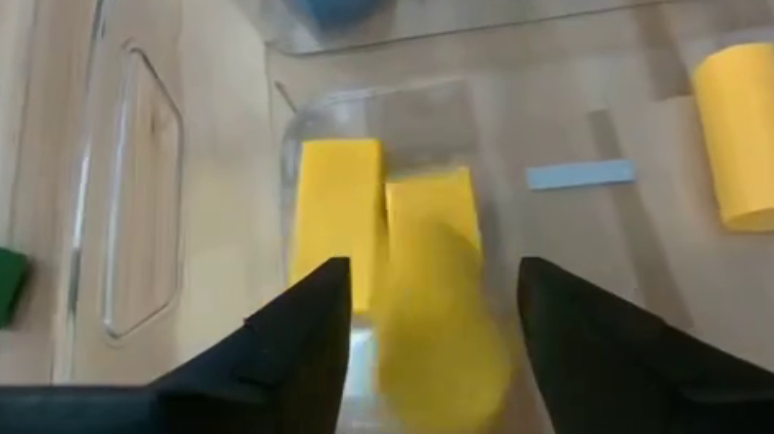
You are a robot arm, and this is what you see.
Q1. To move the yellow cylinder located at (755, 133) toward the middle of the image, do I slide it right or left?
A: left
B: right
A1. A: left

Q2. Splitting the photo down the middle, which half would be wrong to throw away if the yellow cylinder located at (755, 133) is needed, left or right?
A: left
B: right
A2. B: right

